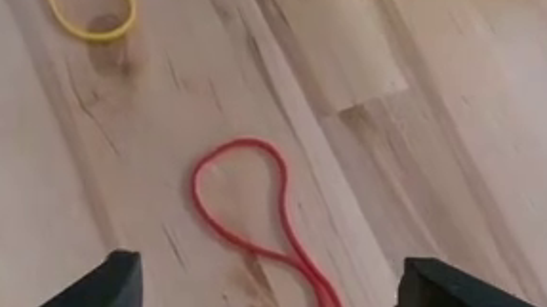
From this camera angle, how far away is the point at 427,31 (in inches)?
10.60

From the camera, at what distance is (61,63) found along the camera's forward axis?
0.23 meters

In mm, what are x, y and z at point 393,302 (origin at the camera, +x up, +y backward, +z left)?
(-52, -220, -42)

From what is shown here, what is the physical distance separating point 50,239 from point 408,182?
133 millimetres

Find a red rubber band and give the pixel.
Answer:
(319, 281)

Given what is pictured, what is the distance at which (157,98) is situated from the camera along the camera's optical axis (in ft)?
0.77

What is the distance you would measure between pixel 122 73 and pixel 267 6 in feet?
0.22

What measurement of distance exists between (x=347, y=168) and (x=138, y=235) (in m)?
0.08

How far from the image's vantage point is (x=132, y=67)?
23.7 cm

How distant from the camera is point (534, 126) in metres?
0.26

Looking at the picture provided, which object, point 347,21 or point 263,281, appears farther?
point 347,21

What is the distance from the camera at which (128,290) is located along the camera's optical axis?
8.8cm

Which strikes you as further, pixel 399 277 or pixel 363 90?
pixel 363 90

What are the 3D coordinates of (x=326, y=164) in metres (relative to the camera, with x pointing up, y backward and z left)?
(-0.004, -0.237, -0.020)

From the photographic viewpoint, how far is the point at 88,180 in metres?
0.22

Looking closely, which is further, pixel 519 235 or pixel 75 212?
pixel 519 235

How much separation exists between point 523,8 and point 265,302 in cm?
17.6

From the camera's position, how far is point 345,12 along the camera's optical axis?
0.27 m
